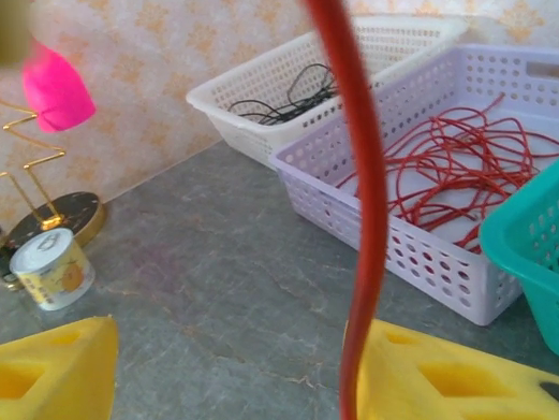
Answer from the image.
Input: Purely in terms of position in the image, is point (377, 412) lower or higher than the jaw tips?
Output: lower
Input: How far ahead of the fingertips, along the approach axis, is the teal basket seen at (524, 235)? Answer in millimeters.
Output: 156 mm
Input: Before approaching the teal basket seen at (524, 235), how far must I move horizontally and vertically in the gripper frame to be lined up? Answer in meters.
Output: 0.189 m to the right, 0.077 m down
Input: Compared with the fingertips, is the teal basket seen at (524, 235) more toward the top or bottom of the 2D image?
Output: top
